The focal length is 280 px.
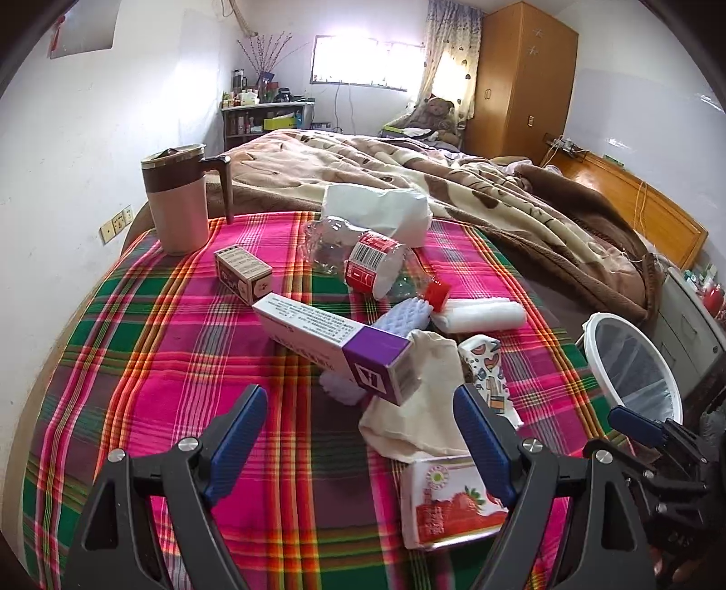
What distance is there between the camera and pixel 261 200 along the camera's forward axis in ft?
1.683

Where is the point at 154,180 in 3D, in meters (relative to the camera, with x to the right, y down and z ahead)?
(-0.237, -0.154, 0.231)

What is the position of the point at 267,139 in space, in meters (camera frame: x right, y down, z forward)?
(-0.401, -0.758, 1.003)

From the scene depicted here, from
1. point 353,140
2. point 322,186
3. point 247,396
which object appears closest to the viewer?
point 247,396

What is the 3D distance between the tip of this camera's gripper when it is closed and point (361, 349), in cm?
1.9

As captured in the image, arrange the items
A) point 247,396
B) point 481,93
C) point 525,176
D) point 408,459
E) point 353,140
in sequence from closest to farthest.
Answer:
1. point 247,396
2. point 408,459
3. point 525,176
4. point 353,140
5. point 481,93

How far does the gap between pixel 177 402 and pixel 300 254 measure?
0.710 feet

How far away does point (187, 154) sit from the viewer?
0.238 meters

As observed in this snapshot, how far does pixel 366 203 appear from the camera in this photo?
0.324 m

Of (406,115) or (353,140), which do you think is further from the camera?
(406,115)

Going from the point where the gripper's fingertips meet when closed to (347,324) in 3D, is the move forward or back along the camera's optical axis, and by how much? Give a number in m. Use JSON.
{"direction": "forward", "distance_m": 0.029}

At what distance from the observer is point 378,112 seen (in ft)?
6.769

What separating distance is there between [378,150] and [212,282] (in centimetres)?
104.4

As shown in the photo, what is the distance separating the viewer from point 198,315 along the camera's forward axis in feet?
0.771

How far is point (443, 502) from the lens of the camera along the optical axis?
117mm

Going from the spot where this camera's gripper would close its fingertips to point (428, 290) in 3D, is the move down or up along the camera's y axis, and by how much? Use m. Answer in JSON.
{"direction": "up", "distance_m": 0.055}

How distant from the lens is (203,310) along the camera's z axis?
241 mm

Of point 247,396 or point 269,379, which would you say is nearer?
point 247,396

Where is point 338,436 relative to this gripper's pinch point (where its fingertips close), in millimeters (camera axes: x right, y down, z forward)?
(-14, 47, 43)

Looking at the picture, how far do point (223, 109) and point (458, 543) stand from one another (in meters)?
2.546

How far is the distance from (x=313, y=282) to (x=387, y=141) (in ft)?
4.652

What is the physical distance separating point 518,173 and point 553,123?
1067 millimetres

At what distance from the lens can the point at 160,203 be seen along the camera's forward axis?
25.2cm

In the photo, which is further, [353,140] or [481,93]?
[481,93]

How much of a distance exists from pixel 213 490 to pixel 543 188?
1379mm

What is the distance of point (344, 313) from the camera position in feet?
0.853

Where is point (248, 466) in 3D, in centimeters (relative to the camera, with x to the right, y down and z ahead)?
(-7.0, 9.7, 14.8)
